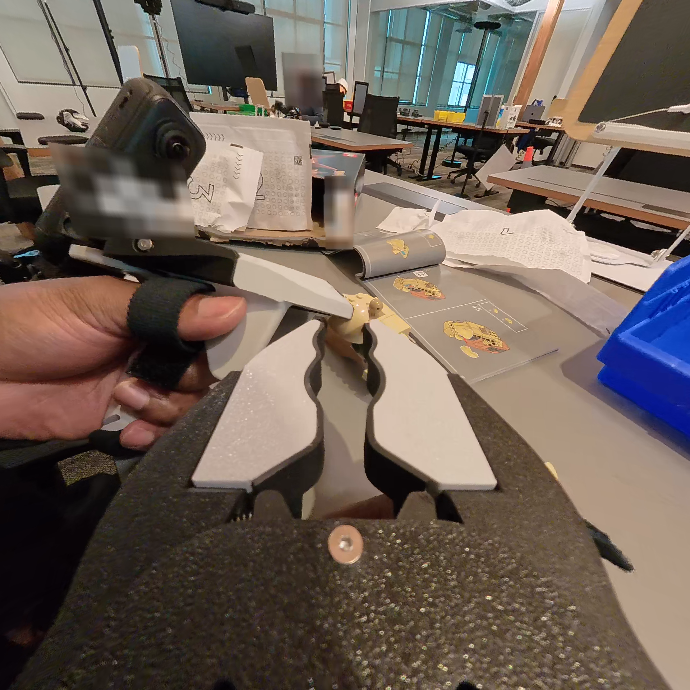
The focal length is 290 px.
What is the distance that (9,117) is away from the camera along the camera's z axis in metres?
4.42

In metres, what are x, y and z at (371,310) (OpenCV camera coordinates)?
(0.016, -0.021, 0.178)

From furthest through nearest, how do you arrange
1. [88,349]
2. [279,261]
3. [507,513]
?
[279,261], [88,349], [507,513]

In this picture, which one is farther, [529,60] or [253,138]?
[529,60]

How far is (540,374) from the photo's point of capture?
0.845 ft

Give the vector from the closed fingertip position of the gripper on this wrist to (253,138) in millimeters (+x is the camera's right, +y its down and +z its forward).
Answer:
(-124, -273, 251)

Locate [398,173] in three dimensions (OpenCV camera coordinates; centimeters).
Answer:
(89.8, -286.3, 483.9)

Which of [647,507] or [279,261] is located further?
[279,261]

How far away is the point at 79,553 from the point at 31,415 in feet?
0.26

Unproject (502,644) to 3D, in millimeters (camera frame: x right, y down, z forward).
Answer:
(22, 41, 40)

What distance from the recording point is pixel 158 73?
16.159ft

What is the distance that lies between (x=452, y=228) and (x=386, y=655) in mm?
515

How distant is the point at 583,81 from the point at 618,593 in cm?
67.0

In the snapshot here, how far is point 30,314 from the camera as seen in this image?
116 millimetres

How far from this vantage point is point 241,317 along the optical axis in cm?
12.8

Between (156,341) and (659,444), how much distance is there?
329 millimetres

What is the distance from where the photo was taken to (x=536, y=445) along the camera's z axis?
203 mm

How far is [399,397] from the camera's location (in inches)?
3.36

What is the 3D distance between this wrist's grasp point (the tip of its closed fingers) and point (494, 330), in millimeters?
218

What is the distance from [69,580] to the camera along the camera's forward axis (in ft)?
0.47

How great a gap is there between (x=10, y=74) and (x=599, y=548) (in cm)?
762.8

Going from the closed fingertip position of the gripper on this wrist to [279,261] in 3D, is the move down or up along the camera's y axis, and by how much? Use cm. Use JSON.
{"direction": "up", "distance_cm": 10.3}

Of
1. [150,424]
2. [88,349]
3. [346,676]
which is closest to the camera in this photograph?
[346,676]

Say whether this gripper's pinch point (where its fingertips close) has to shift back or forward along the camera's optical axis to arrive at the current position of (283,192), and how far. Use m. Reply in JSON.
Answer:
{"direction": "forward", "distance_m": 0.283}

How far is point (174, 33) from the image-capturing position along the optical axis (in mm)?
4777

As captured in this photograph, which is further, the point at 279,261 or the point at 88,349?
the point at 279,261

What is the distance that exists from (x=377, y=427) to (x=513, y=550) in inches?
1.41
